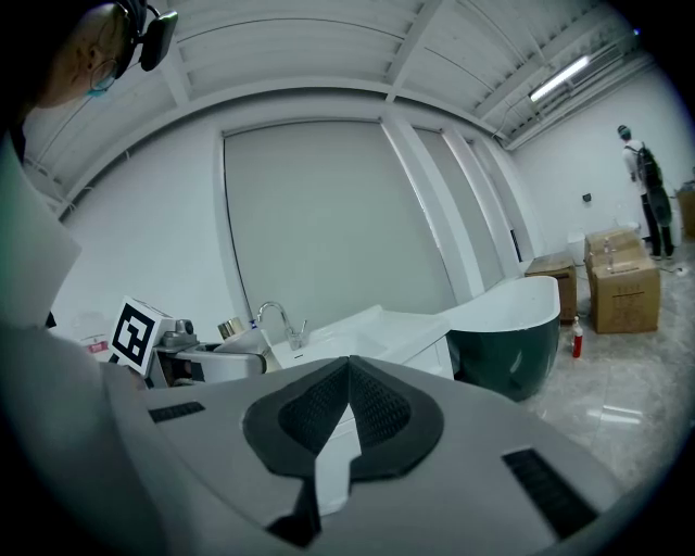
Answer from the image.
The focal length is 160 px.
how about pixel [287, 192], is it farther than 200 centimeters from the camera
No.

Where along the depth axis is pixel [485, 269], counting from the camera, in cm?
Roughly 153.9 centimeters.

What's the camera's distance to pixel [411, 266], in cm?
About 126.6 centimeters.

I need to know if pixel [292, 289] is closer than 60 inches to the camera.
Yes.

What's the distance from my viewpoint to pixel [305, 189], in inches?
Roughly 43.9 inches from the viewpoint.

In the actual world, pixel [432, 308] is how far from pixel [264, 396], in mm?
About 1446 millimeters.

